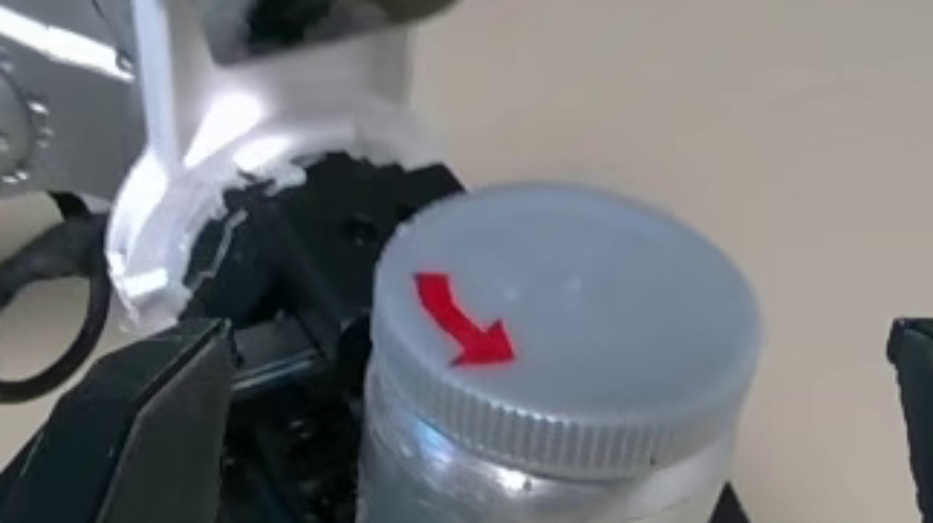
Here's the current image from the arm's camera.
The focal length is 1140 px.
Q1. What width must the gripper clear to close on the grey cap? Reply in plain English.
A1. 5.0cm, roughly.

